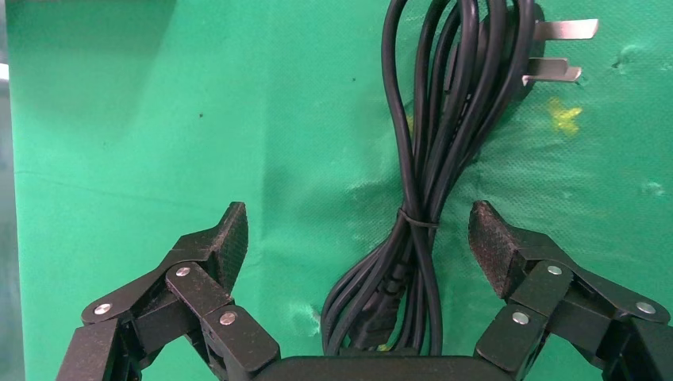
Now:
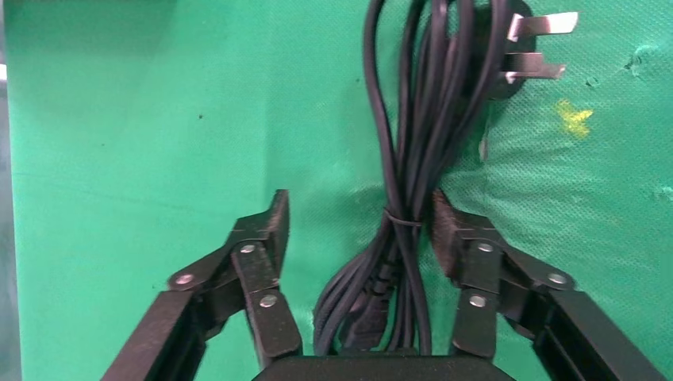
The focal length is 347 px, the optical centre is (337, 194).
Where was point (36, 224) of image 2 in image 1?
[39, 222]
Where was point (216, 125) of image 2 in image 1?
[216, 123]
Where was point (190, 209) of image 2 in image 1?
[190, 207]
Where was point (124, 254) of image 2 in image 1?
[126, 251]
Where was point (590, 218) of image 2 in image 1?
[579, 213]
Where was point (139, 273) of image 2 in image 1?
[140, 270]
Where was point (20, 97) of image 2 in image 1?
[22, 97]
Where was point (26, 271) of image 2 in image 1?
[28, 268]
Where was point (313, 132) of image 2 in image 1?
[311, 131]
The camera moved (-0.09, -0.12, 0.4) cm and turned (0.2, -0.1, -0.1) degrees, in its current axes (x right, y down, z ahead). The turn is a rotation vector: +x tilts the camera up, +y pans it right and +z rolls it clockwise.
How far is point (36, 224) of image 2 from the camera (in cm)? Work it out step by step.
In image 1: (39, 222)
Lens distortion: small
Without the rotation = (39, 222) rotated by (-0.2, 0.1, 0.1) degrees = (40, 223)
Shift in x = 40 - 36 = 4 px, too small to triangulate
Depth by eye ~ 30.3 cm
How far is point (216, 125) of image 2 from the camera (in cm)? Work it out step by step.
In image 1: (216, 123)
Lens distortion: small
Without the rotation = (216, 123) rotated by (-0.2, 0.1, 0.1) degrees = (217, 124)
Shift in x = 217 - 216 = 1 px, too small to triangulate
Depth by eye ~ 20.7 cm
